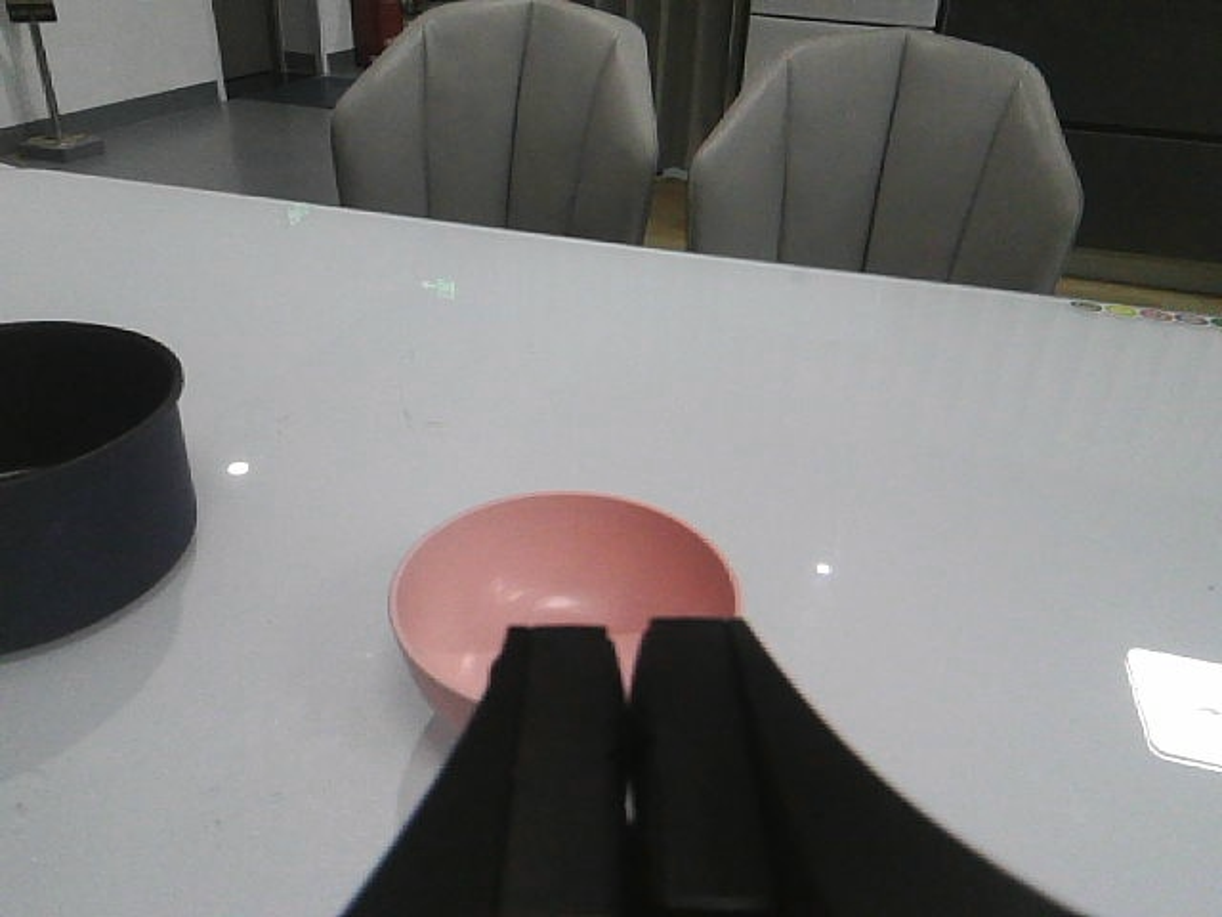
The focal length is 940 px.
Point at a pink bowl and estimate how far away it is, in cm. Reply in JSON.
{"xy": [537, 558], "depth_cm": 41.1}
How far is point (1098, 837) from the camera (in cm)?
34.4
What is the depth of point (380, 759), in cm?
35.9
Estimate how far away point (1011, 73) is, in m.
1.189
